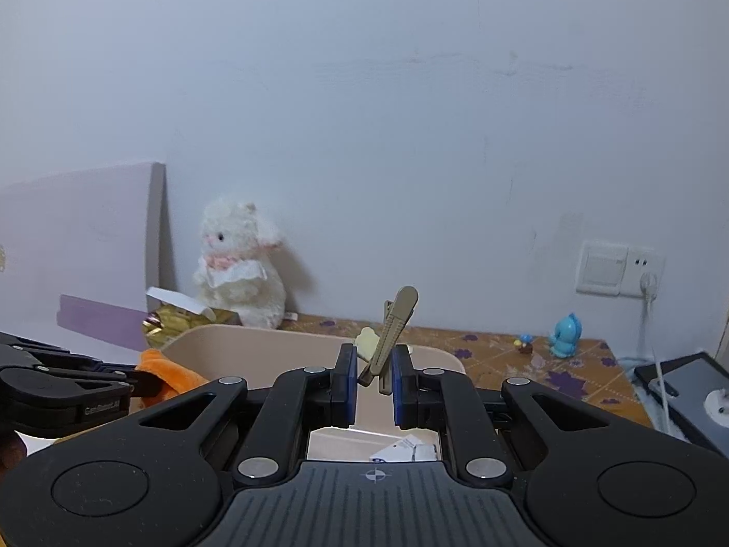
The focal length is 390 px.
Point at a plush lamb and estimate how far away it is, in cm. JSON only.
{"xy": [235, 277], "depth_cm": 57.6}
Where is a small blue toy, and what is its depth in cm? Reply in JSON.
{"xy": [565, 337], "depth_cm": 56.5}
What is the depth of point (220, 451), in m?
0.067
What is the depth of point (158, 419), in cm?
7.0
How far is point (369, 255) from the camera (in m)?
0.671
